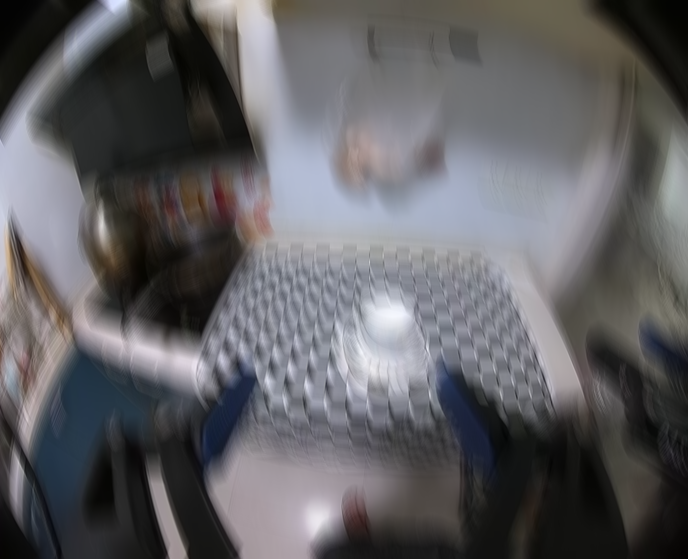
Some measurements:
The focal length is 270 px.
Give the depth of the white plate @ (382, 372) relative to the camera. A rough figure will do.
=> 51cm
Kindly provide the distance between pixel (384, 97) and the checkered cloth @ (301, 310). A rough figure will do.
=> 58cm
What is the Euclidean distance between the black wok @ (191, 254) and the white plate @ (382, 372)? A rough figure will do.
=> 69cm
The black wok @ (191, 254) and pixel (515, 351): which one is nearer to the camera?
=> pixel (515, 351)
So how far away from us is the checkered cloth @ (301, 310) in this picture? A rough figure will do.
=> 68cm
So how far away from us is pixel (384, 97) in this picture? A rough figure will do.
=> 50cm
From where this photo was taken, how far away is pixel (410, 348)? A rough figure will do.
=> 55cm
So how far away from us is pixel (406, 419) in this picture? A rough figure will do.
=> 47cm
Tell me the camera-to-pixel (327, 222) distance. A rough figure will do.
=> 83cm
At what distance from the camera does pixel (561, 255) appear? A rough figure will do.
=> 63cm
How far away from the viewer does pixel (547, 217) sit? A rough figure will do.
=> 68cm
